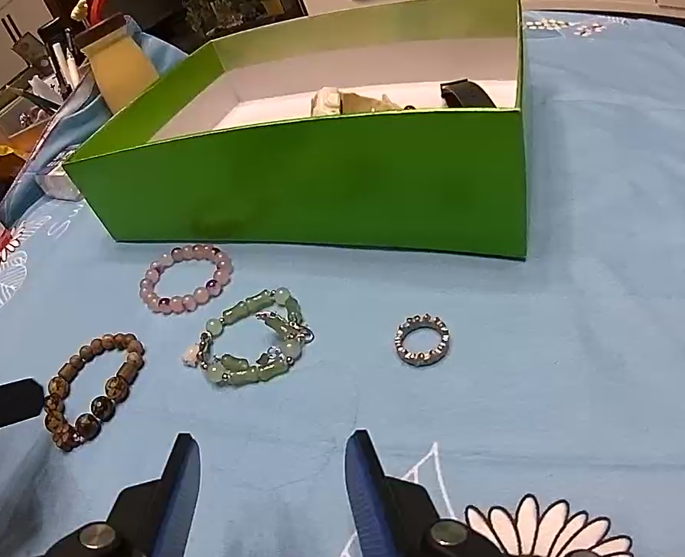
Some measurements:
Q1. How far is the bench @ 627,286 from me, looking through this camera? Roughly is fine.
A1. 18 cm

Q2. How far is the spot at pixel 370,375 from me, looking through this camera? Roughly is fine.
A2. 18 cm

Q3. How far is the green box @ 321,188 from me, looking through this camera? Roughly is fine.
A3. 22 cm

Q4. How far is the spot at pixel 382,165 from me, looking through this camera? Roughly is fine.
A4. 19 cm

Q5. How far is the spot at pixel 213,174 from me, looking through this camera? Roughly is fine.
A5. 23 cm

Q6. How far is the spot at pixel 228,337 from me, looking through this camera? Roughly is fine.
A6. 22 cm

